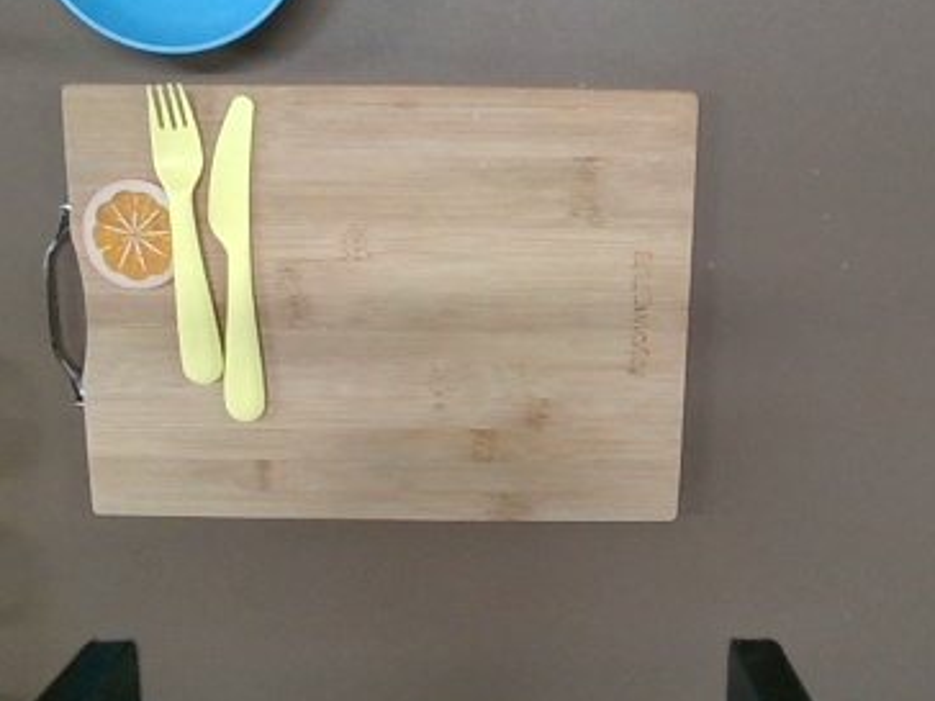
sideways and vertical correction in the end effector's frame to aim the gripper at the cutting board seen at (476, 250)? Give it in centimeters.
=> It's 0.2 cm to the left and 4.9 cm up.
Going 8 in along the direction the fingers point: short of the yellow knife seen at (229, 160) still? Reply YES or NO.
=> YES
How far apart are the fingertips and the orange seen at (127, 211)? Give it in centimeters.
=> approx 41.1 cm
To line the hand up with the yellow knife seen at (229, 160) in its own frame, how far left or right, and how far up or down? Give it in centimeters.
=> In gripper coordinates, pointing the fingers straight at the yellow knife seen at (229, 160) calls for a shift of 12.9 cm to the left and 9.6 cm up.
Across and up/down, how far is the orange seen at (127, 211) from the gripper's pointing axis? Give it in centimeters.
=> The sideways and vertical offset from the gripper's axis to the orange seen at (127, 211) is 18.4 cm to the left and 6.9 cm up.
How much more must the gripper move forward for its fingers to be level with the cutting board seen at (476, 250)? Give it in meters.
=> Looks like 0.368 m.
